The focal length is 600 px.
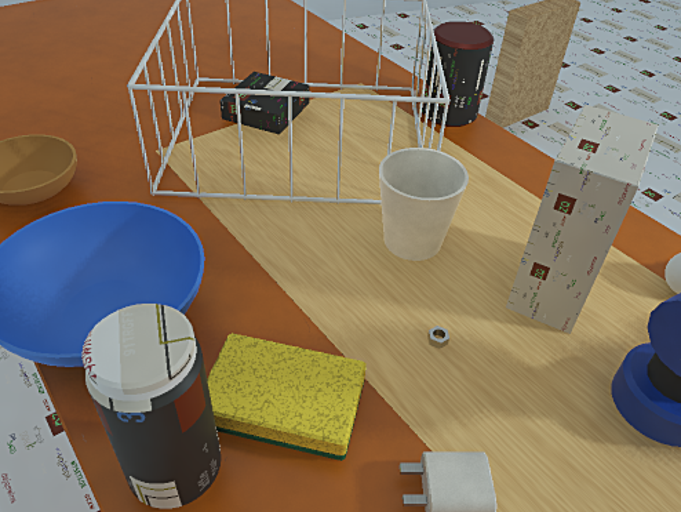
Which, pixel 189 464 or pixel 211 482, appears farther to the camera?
pixel 211 482

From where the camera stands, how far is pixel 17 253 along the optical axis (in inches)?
20.23

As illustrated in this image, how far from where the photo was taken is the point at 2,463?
125.3 centimetres

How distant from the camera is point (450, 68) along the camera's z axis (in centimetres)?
71.1

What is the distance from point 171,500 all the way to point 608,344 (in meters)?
0.371

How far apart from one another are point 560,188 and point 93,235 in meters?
0.404

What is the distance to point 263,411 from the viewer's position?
430 mm

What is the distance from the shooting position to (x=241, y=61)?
0.876 metres

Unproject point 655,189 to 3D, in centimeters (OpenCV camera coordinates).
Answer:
(107.4, -22.6, 204.1)

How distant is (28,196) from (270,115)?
280 mm

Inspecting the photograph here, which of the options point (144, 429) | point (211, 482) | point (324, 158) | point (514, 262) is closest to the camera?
point (144, 429)

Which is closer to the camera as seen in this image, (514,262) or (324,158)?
(514,262)

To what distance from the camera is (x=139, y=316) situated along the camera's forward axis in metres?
0.340

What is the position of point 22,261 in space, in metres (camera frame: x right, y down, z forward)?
(-0.271, 0.005, 0.518)

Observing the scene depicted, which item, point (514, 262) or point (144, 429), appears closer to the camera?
point (144, 429)

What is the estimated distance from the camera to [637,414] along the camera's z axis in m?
0.446

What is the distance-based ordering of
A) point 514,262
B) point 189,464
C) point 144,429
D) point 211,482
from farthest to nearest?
point 514,262 > point 211,482 > point 189,464 > point 144,429

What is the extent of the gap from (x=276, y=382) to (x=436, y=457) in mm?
126

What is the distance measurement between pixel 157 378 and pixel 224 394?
0.436ft

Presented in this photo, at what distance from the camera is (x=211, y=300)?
21.16 inches

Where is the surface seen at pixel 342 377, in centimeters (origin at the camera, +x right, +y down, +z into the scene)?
(0.2, 9.1, 45.3)

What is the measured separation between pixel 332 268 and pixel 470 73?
31.4 centimetres

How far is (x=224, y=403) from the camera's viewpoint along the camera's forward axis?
1.422 ft
